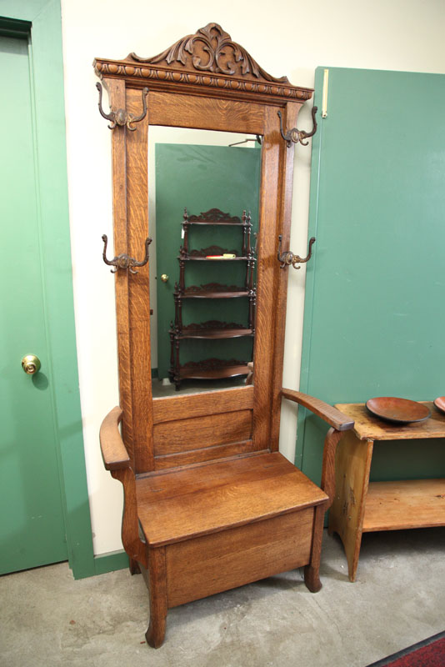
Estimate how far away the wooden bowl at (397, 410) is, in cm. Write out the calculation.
Endpoints: (365, 407), (430, 414)
True size ≈ 32.5 cm
Size in the image = √((430 - 365)² + (414 - 407)²) = 65 px
Focal length ≈ 430 px
Depth = focal length × true size / size in the image = 430 × 32.5 / 65 = 215.0 cm
